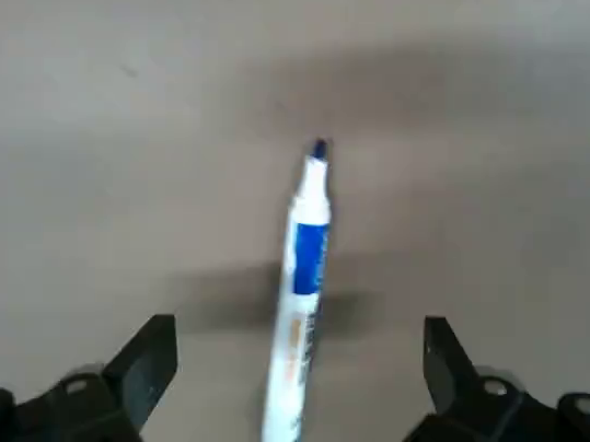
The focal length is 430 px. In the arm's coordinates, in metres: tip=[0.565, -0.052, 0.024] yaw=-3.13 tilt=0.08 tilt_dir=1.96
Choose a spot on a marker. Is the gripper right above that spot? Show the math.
Marker: pixel (301, 279)
Going straight down, the gripper lands at: (303, 307)
Gap right in the picture ≈ -0.001 m
Gap up in the picture ≈ 0.013 m
Picture right, in the arm's axes = (cos(yaw), sin(yaw)) = (cos(-3.13), sin(-3.13)) = (-1.000, -0.012)
Picture up, in the arm's axes = (-sin(yaw), cos(yaw)) = (0.012, -1.000)
Move = gap right × picture right + gap up × picture up = -0.001 × (-1.000, -0.012) + 0.013 × (0.012, -1.000) = (0.001, -0.013) m
Goal = tip + move = (0.565, -0.052) + (0.001, -0.013) = (0.566, -0.065) m
Distance to move = √(0.001² + (-0.013)²) = 0.013 m
Lined up (within 0.02 m)? 0.013 < 0.02, so yes
